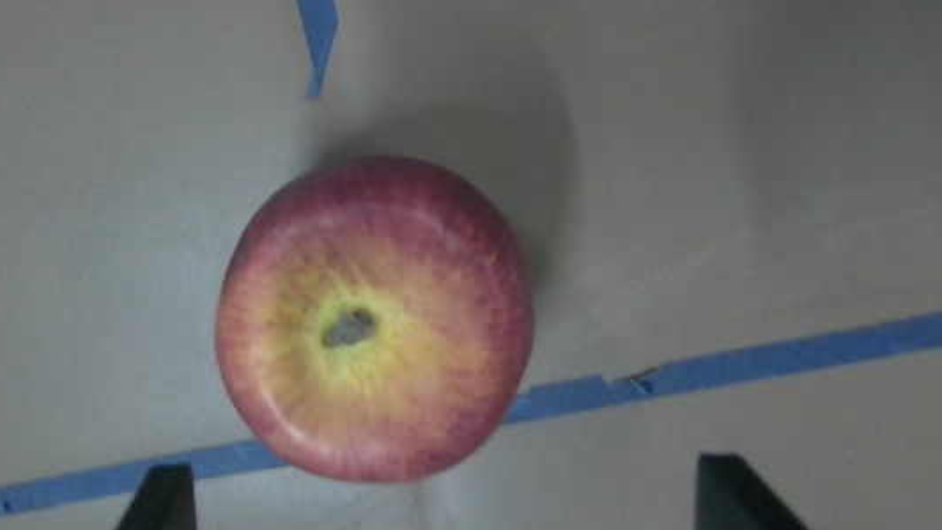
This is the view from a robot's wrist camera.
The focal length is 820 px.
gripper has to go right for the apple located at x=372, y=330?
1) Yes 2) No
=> 2)
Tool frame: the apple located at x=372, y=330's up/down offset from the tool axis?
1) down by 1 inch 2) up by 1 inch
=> 2)
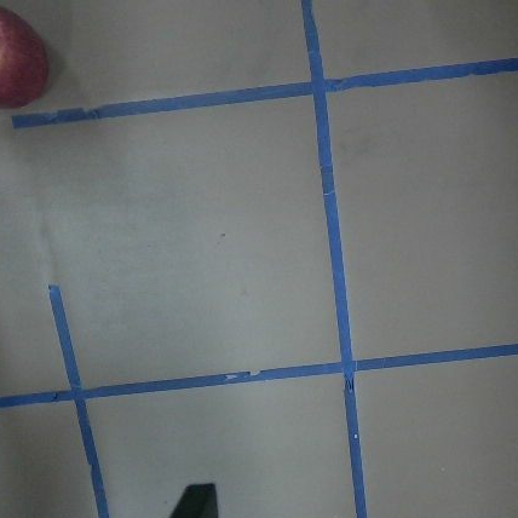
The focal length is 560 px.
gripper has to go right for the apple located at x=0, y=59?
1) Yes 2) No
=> 2)
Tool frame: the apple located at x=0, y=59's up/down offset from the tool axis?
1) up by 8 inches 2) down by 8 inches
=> 1)
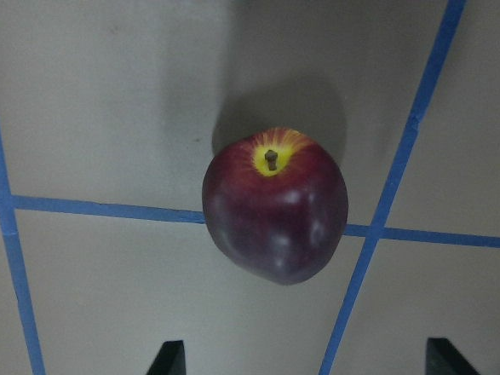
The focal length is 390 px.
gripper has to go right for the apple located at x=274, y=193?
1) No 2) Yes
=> 1)
